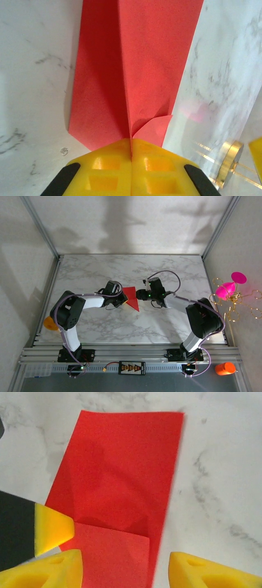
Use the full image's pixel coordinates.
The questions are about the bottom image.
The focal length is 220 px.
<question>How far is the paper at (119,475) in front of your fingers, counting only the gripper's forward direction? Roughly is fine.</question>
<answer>10 cm</answer>
